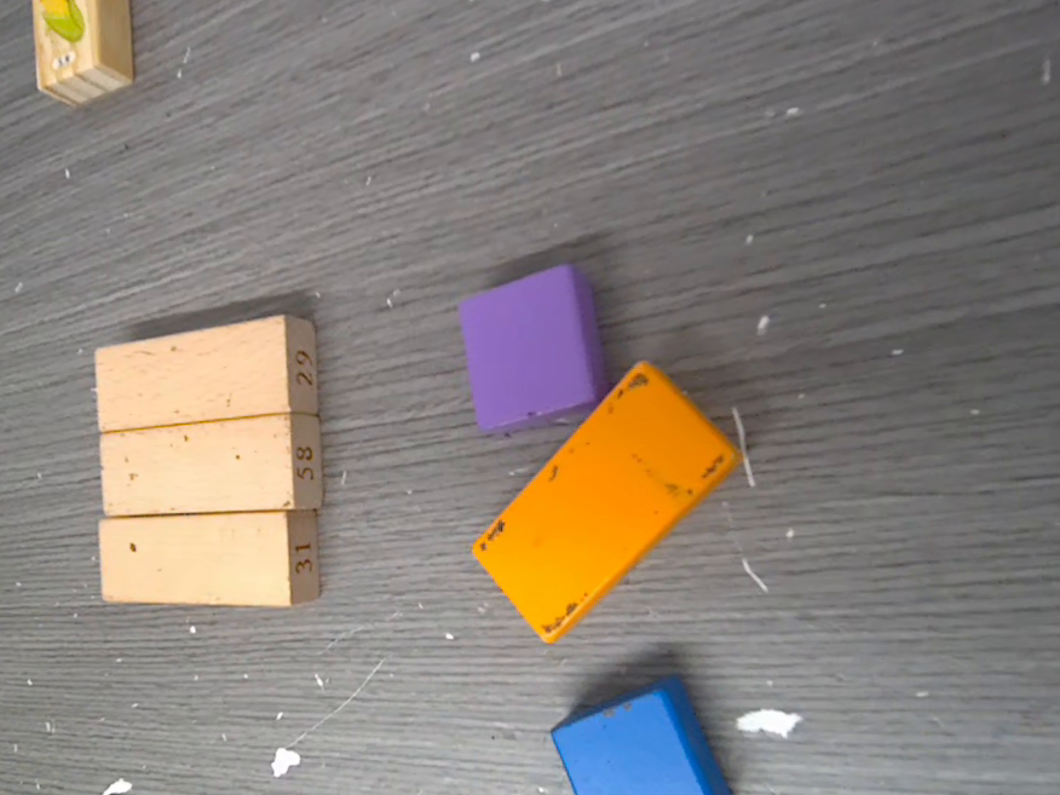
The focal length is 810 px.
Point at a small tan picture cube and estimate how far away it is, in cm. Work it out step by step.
Pixel: (86, 1)
Edge pixels: (34, 36), (131, 30)
Size in the image = sqrt((131 - 34)^2 + (36 - 30)^2) = 97 px
Real size: about 3.2 cm
Depth = focal length * real size / size in the image = 810 * 3.2 / 97 = 26.7 cm
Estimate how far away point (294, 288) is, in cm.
23.7
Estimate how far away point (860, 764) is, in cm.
17.1
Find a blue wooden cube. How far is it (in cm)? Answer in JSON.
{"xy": [643, 772], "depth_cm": 17.8}
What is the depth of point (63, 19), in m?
0.255
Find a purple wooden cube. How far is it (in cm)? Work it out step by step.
Pixel: (530, 323)
Edge pixels: (520, 280), (546, 420)
Size in the image = sqrt((546 - 520)^2 + (420 - 280)^2) = 142 px
Real size: about 3.1 cm
Depth = focal length * real size / size in the image = 810 * 3.1 / 142 = 17.7 cm
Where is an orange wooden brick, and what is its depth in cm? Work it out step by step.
Pixel: (643, 460)
Edge pixels: (505, 594), (695, 407)
Size in the image = sqrt((695 - 505)^2 + (594 - 407)^2) = 267 px
Real size: about 5.8 cm
Depth = focal length * real size / size in the image = 810 * 5.8 / 267 = 17.6 cm
